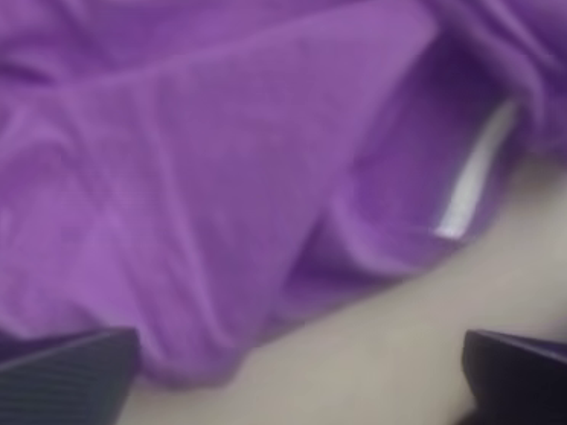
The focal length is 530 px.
Between the spot at x=529, y=43 and the spot at x=390, y=326, the one lying at greater depth is the spot at x=390, y=326.
The z-distance from the camera to the spot at x=80, y=28 is 195 mm.
Between the spot at x=454, y=121 and the spot at x=264, y=402, the distance is 140 mm.
Comparing how far the spot at x=252, y=229 and the spot at x=264, y=402 are from the camera, the nearer is the spot at x=252, y=229.
The range from the camera to the spot at x=454, y=121 is 193 mm.
The distance separating the spot at x=174, y=367 and the spot at x=80, y=28 is roughly 140 mm.
